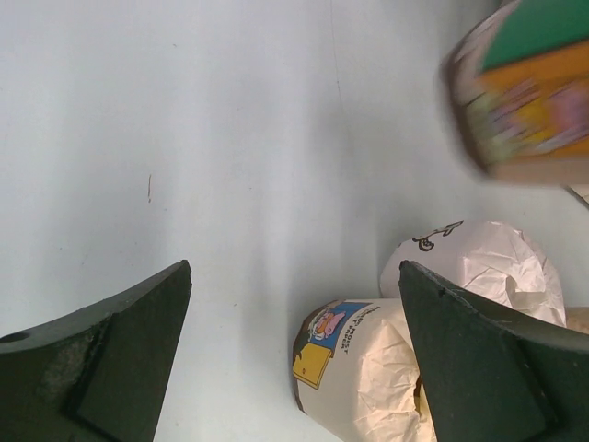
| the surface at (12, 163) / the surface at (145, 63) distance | 5 inches. |
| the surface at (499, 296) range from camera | 10 inches. |
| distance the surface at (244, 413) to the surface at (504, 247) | 10 inches. |
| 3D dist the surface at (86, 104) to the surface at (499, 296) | 14 inches. |
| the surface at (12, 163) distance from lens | 11 inches. |
